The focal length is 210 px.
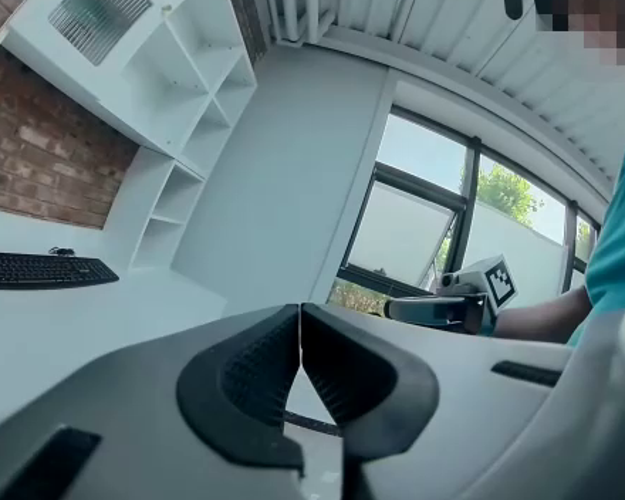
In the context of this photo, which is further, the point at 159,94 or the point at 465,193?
the point at 465,193

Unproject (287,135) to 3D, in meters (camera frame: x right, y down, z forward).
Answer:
(-0.164, -0.769, 1.302)

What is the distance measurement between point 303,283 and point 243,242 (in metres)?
0.449

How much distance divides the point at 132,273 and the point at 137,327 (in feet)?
1.139

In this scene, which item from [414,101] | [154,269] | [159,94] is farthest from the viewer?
[414,101]

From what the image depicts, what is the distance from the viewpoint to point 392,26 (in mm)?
1068

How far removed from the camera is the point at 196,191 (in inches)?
38.13

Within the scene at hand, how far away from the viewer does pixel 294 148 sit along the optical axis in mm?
1306

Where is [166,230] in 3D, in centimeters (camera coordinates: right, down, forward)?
(-74.5, -7.3, 96.5)

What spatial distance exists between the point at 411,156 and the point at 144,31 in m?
1.918

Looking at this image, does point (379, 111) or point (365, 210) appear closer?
point (379, 111)

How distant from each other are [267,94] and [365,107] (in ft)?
2.440

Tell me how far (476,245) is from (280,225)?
1.643 meters

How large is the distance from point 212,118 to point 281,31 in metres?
0.983

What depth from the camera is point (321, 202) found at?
1.322 metres

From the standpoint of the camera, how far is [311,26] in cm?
94.3

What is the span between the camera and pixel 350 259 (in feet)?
5.598

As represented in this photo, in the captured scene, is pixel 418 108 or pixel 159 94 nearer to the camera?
pixel 159 94

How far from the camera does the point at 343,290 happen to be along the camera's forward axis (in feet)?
5.428

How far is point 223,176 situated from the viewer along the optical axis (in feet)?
4.233

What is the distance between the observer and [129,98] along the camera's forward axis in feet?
1.720

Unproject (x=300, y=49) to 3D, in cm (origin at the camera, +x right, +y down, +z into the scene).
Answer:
(-7.7, -165.7, 129.6)

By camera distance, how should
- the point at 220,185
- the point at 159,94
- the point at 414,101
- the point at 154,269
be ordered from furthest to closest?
the point at 414,101
the point at 220,185
the point at 154,269
the point at 159,94
